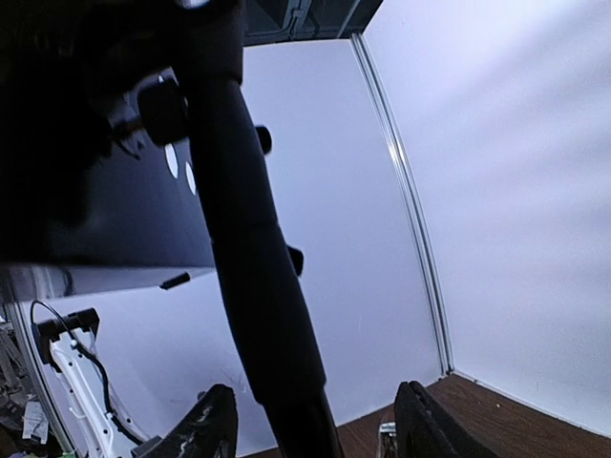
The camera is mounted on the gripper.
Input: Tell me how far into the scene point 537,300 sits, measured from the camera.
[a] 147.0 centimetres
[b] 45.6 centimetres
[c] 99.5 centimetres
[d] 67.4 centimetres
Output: [b]
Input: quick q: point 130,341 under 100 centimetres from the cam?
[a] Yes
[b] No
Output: [a]
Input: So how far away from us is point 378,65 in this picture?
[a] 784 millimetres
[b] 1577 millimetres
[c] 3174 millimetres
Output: [a]
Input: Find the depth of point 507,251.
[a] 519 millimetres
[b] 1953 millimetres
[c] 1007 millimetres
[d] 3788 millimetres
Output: [a]
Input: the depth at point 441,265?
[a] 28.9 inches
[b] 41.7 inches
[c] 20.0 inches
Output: [a]
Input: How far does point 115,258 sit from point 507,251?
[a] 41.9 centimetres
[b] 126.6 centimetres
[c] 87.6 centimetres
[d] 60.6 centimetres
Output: [d]
